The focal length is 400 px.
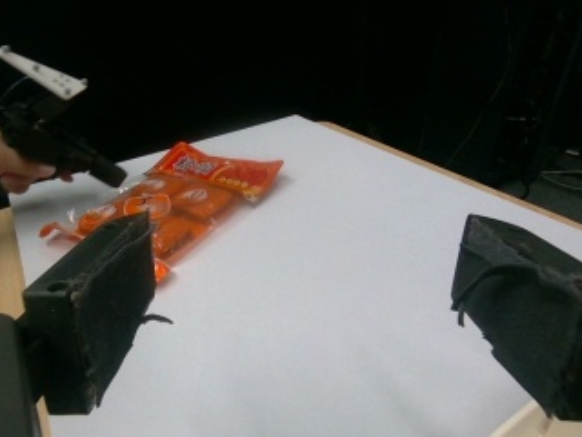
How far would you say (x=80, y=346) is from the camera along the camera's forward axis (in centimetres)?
6.5

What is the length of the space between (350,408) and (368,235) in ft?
0.661

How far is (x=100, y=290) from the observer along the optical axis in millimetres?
71

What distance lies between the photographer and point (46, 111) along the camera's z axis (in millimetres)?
397

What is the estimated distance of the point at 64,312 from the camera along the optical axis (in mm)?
62

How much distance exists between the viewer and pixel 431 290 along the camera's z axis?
356 mm

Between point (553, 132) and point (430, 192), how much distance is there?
4.602ft

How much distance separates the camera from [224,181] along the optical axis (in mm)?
512

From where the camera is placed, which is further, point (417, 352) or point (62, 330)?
point (417, 352)

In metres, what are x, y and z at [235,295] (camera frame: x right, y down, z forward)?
(-0.050, 0.069, 0.352)

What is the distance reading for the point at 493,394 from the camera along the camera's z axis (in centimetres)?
27.1

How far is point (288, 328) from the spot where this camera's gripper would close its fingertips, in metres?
0.222

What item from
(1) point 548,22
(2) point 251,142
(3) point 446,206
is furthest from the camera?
(1) point 548,22

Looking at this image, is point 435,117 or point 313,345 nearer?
point 313,345

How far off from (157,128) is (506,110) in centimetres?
128.1

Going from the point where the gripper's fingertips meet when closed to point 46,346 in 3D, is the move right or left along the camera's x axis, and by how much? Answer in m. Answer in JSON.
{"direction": "left", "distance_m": 0.043}

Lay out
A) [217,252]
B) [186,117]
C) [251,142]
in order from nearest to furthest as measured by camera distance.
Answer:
1. [217,252]
2. [251,142]
3. [186,117]

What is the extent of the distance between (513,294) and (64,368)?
84 millimetres

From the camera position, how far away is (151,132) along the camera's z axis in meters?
1.235

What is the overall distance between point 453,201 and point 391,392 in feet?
0.925

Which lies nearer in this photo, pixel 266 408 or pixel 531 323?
pixel 531 323

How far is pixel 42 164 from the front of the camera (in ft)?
1.381

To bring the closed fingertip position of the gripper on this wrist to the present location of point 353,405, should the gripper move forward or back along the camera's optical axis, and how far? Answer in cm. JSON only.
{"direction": "forward", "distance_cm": 15.2}

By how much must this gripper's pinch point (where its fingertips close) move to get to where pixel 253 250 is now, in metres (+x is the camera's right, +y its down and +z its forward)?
(-0.040, 0.026, 0.295)

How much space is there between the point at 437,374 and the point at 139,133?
115.8 centimetres

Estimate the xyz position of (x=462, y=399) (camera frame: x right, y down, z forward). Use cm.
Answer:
(11.3, 11.9, 26.7)

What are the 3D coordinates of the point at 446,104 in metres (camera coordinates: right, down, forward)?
(0.573, -0.422, 1.502)
